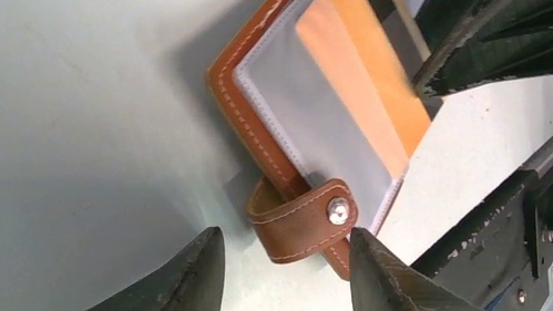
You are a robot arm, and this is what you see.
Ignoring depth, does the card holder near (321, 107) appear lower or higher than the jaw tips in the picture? higher
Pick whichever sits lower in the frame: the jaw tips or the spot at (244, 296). the spot at (244, 296)
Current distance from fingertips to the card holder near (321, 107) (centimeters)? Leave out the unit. 5.0
